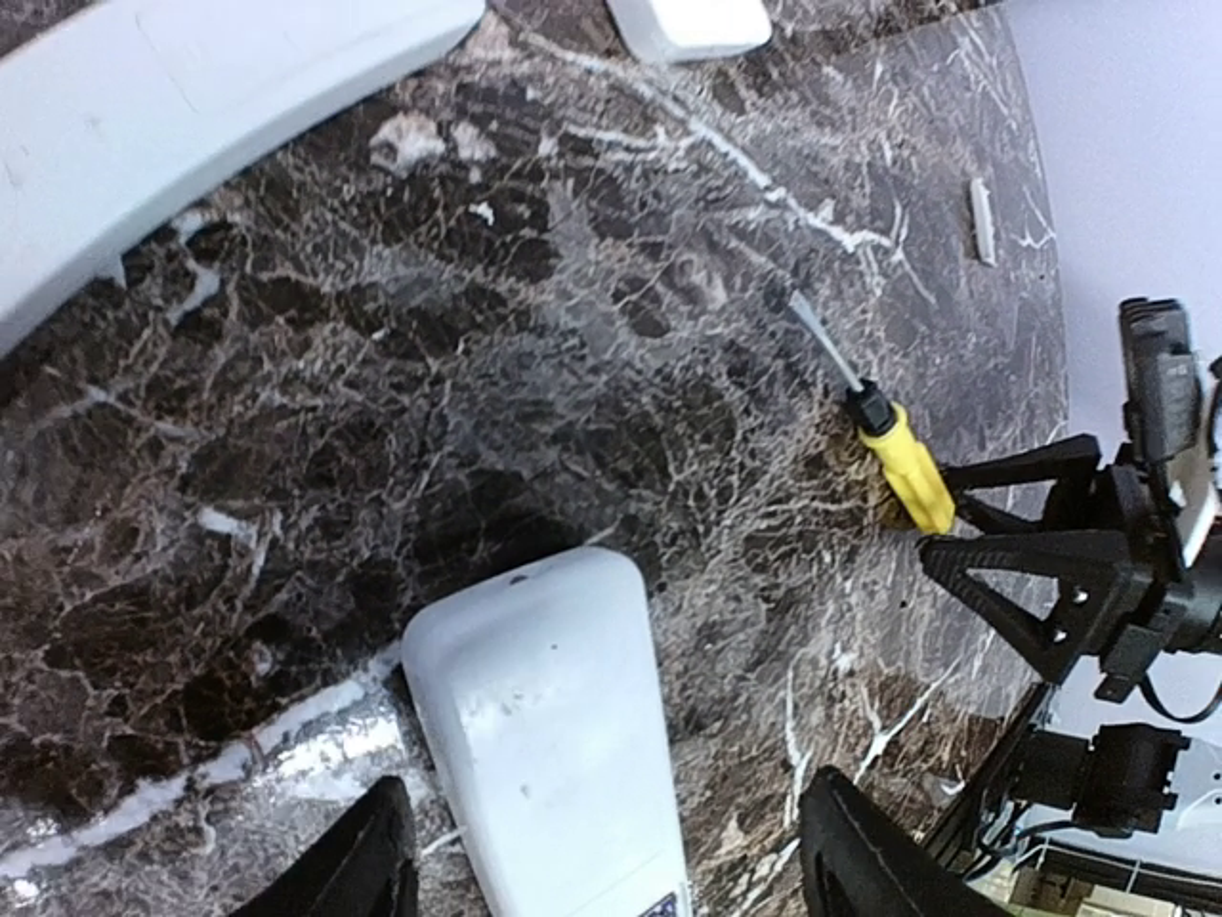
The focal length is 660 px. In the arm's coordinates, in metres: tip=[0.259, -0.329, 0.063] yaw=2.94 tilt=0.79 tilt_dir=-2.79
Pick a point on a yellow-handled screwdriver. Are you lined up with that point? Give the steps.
Yellow-handled screwdriver: at (881, 421)
Where the gripper would land if it went straight down: (502, 741)
Gap right in the picture ≈ 0.153 m
Gap up in the picture ≈ 0.061 m
Picture right, in the arm's axes = (cos(yaw), sin(yaw)) = (cos(2.94), sin(2.94)) = (-0.980, 0.200)
Picture up, in the arm's axes = (-sin(yaw), cos(yaw)) = (-0.200, -0.980)
Move = gap right × picture right + gap up × picture up = 0.153 × (-0.980, 0.200) + 0.061 × (-0.200, -0.980) = (-0.162, -0.029) m
New position = tip + move = (0.259, -0.329) + (-0.162, -0.029) = (0.097, -0.358) m
Length of the move = √((-0.162)² + (-0.029)²) = 0.165 m
Lined up (within 0.02 m)? 0.165 ≥ 0.02, so no
